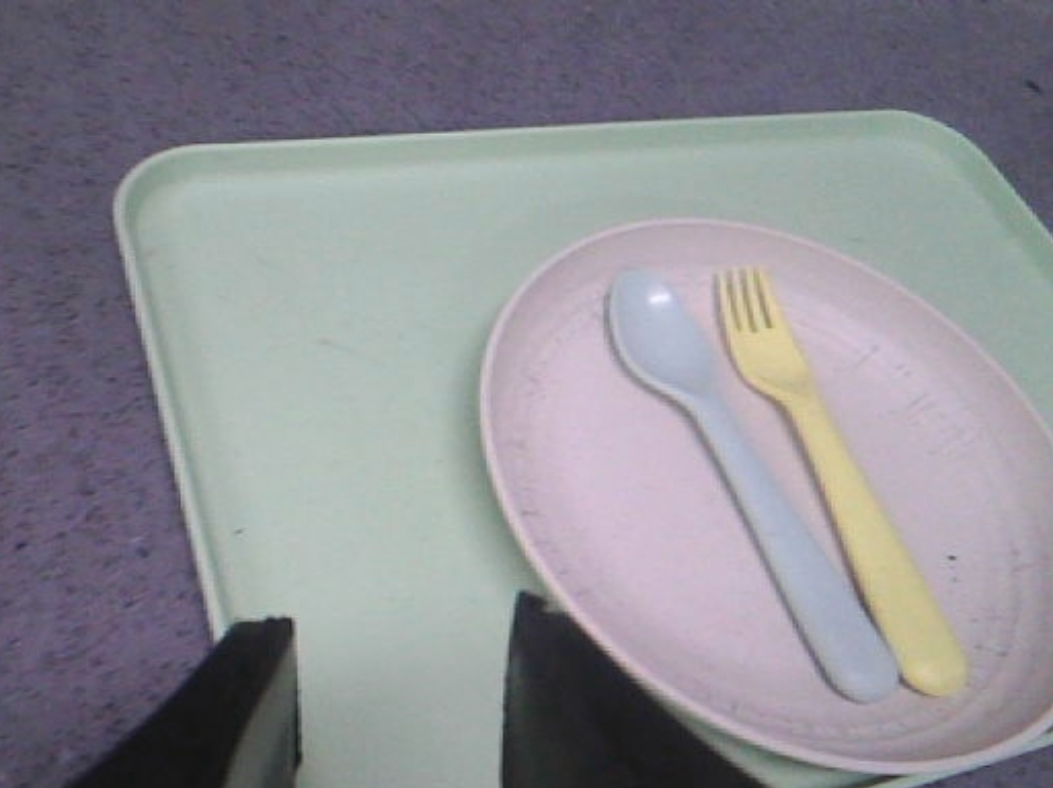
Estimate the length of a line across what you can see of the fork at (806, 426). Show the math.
Real span ≈ 16.2 cm
Endpoints: (726, 272), (947, 694)
Apparent span = √((947 − 726)² + (694 − 272)²) = 476 px
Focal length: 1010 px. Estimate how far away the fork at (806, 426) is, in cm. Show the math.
Depth = focal length × real span ÷ apparent span = 1010 × 16.2 ÷ 476 = 34.4 cm
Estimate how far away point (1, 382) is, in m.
0.305
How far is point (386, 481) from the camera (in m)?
0.312
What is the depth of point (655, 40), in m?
0.474
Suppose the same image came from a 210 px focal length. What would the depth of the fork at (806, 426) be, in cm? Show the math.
Depth = focal length × real span ÷ apparent span = 210 × 16.2 ÷ 476 = 7.1 cm
